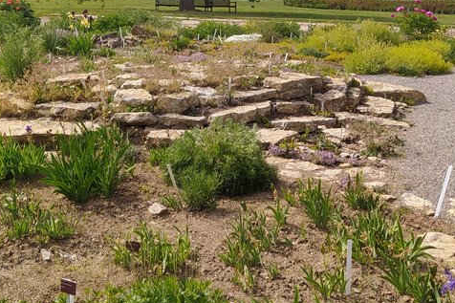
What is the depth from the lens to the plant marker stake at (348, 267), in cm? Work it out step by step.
Edge pixels: (348, 238), (347, 295)
True span across the view ≈ 32.2 cm
Span in the image = sqrt((348 - 347)^2 + (295 - 238)^2) = 57 px
Focal length ≈ 610 px
Depth = focal length * true span / span in the image = 610 * 32.2 / 57 = 344.6 cm
